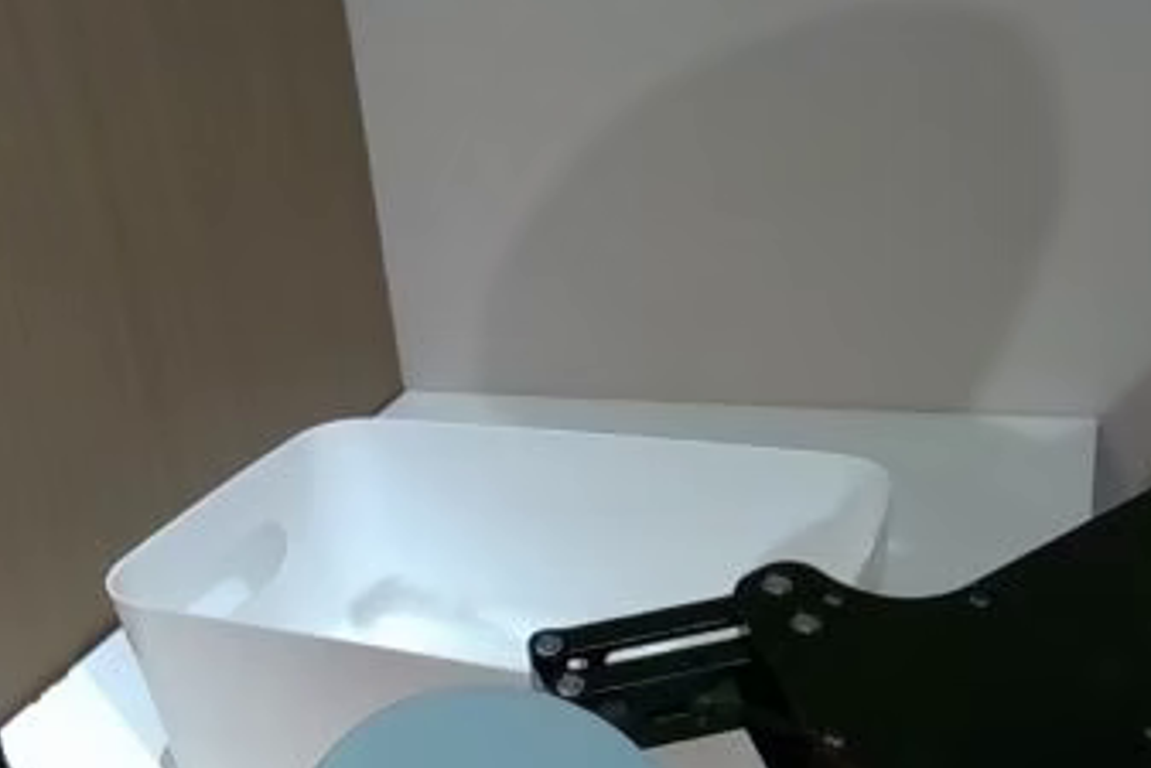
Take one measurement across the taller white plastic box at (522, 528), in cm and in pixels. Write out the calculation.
Physical size ≈ 28.2 cm
Opposite edges: (152, 688), (723, 443)
Size in pixels = √((723 − 152)² + (688 − 443)²) = 621 px
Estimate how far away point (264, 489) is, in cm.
66.8
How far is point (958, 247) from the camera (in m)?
0.848
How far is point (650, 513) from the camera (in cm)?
65.4
